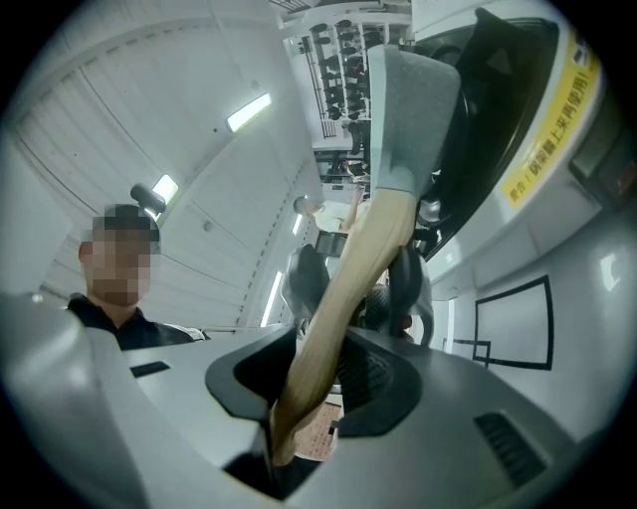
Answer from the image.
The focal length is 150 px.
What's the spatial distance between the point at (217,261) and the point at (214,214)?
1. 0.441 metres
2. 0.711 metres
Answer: 2.
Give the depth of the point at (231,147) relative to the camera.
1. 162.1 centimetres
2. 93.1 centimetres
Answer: 1.
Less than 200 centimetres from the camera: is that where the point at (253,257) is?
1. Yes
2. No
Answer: 2.
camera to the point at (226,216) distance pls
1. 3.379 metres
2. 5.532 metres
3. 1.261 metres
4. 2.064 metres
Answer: 4.
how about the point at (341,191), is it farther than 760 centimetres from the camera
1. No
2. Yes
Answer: 1.
